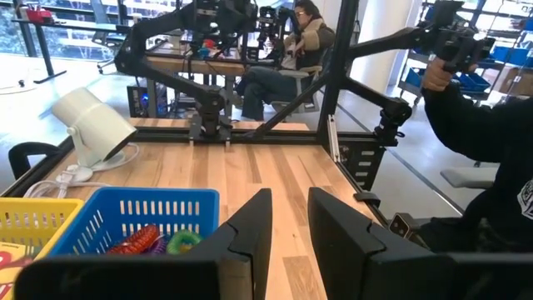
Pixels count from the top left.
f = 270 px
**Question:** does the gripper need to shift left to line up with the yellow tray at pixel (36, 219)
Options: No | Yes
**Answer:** Yes

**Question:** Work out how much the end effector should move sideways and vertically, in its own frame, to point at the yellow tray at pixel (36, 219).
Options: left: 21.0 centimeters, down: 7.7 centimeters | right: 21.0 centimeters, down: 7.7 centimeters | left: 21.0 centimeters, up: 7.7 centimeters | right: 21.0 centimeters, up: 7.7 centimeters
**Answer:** left: 21.0 centimeters, down: 7.7 centimeters

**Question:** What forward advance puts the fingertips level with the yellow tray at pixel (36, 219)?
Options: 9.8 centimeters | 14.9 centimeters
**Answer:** 9.8 centimeters

